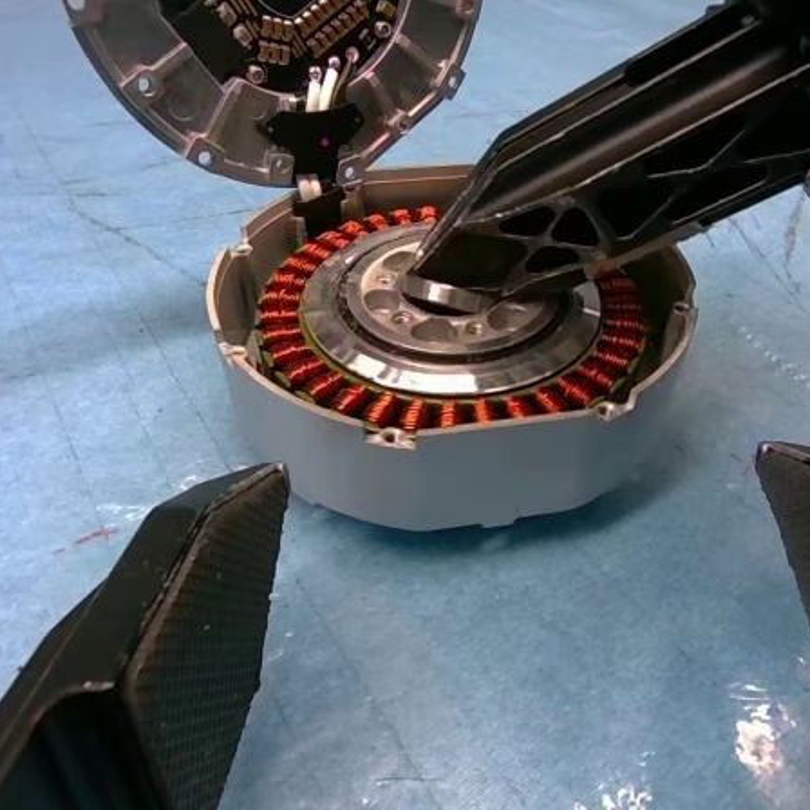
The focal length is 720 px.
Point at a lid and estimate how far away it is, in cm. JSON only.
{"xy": [208, 37], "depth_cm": 13.8}
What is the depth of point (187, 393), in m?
0.16
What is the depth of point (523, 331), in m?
0.14
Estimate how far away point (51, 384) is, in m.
0.16
